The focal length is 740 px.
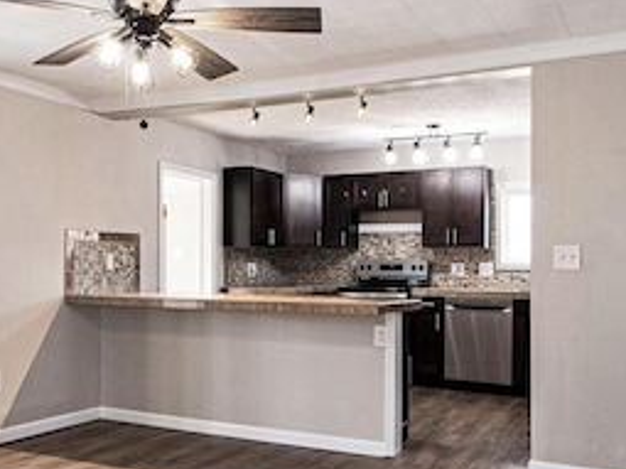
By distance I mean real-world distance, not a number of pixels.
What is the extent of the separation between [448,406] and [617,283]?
95.4 inches

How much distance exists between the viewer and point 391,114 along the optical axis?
5.86m

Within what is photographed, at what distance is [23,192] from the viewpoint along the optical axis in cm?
460

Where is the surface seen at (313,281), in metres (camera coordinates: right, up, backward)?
(-0.02, -0.52, -8.03)

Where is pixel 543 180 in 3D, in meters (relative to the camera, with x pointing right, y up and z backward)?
(1.20, 0.27, -4.02)

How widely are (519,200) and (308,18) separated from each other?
5.12 meters

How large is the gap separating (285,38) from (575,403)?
2.42 metres

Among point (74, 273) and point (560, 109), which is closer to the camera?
point (560, 109)

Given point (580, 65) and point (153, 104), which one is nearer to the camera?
point (580, 65)

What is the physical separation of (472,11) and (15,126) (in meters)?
2.82

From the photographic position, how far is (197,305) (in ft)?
14.7

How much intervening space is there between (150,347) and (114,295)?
46 centimetres

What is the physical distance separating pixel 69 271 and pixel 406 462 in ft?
8.41

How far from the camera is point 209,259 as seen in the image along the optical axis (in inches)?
272

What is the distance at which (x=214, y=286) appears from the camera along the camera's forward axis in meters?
6.91

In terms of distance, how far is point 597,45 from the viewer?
391 centimetres

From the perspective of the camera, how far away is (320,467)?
13.2 ft

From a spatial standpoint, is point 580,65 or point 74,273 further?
point 74,273

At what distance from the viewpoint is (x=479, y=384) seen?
662 cm

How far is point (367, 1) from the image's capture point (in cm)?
340

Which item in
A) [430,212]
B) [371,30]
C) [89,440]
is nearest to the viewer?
[371,30]

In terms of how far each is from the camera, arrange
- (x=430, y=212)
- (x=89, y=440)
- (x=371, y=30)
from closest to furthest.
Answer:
(x=371, y=30)
(x=89, y=440)
(x=430, y=212)

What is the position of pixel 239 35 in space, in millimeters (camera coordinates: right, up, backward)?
(-396, 1026, -3891)
